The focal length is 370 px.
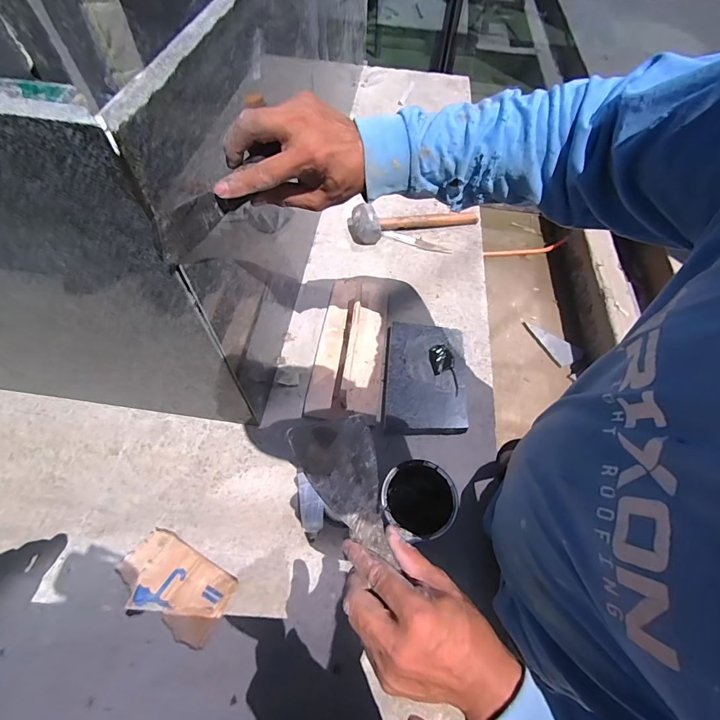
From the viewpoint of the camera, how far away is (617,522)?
230 millimetres

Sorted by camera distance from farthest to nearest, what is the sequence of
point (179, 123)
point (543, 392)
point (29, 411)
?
1. point (543, 392)
2. point (29, 411)
3. point (179, 123)

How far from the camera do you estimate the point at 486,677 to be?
262 millimetres

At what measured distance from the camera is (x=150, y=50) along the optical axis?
1.478m

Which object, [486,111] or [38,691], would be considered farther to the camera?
[38,691]

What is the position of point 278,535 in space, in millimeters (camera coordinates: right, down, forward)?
(-124, 269, 574)

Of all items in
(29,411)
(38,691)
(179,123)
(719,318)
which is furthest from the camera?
(29,411)

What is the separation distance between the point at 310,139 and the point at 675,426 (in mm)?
321

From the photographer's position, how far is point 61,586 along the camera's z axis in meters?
0.539

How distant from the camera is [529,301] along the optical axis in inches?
73.51

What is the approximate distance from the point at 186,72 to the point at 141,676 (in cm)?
68.6

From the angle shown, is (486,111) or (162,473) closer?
(486,111)

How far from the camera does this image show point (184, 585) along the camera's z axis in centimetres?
52.6

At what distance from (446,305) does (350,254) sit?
268 millimetres

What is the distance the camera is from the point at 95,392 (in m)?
0.699

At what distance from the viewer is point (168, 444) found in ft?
2.116

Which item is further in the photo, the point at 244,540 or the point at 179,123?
the point at 244,540

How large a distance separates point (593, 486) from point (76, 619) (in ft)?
2.179

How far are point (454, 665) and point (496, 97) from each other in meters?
0.459

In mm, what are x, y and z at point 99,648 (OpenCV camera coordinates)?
(-344, 382, 501)

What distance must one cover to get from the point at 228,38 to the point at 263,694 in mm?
757

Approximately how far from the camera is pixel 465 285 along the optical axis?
87.8 centimetres

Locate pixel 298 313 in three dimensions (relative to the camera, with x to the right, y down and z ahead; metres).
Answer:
(-0.132, -0.100, 0.806)
